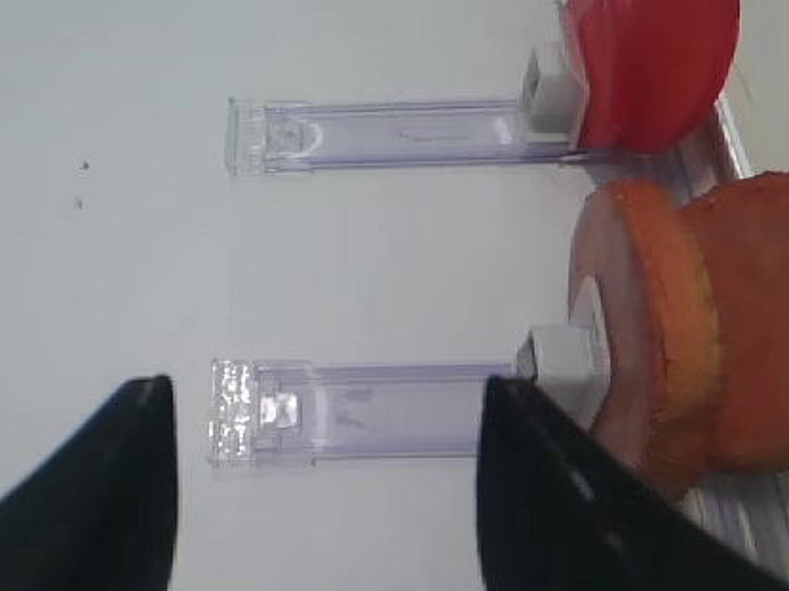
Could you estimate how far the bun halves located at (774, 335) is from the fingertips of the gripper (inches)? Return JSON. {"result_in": 7.9}
